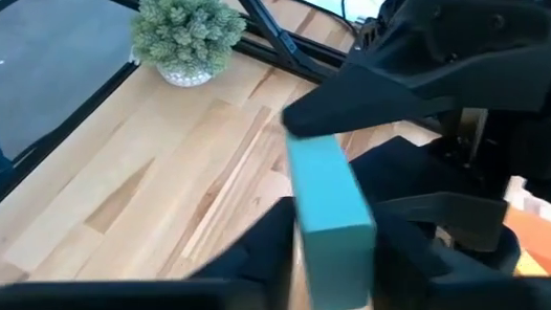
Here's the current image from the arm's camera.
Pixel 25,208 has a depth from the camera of 43 cm.
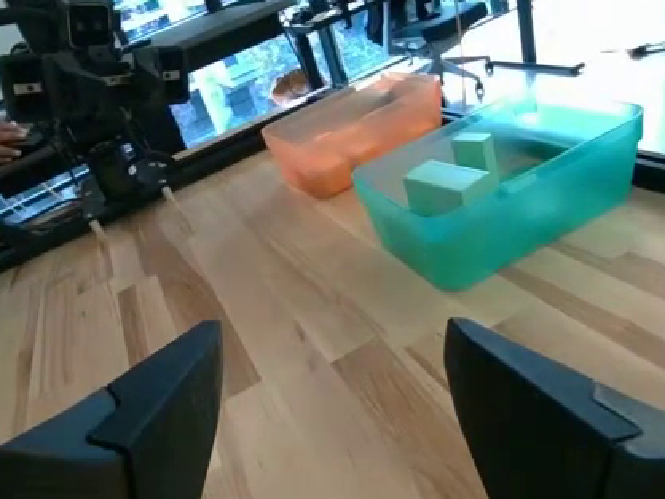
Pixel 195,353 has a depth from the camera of 9 cm.
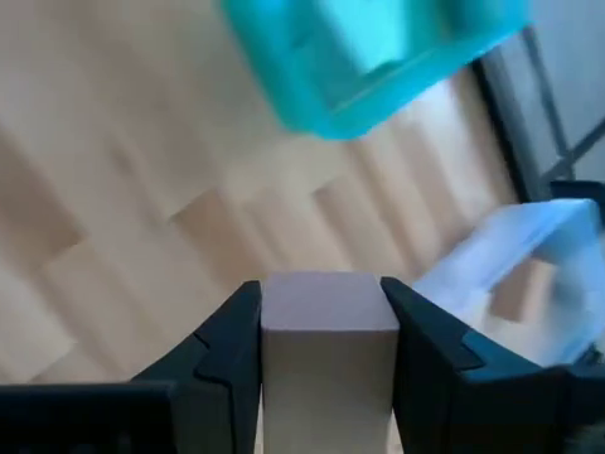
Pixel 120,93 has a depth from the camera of 23 cm.
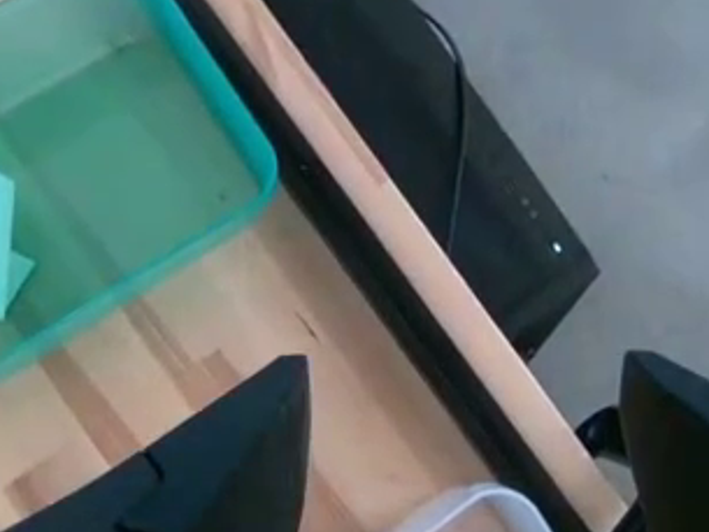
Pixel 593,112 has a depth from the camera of 128 cm.
